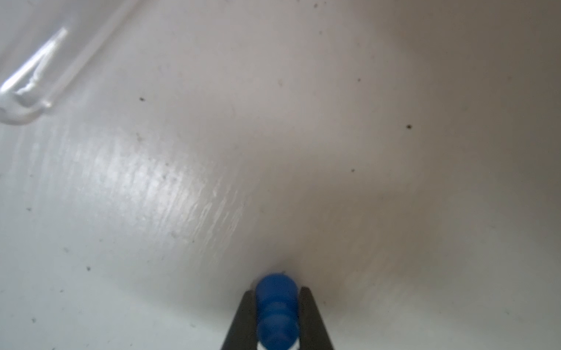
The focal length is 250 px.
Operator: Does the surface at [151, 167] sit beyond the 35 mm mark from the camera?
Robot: Yep
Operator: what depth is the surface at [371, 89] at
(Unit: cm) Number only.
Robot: 8.4
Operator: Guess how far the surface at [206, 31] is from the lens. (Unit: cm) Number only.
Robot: 7.2
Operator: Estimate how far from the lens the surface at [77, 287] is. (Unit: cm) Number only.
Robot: 9.0
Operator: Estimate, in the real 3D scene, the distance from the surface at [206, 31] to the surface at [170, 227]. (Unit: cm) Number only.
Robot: 6.3
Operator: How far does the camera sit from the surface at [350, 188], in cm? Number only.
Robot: 9.4
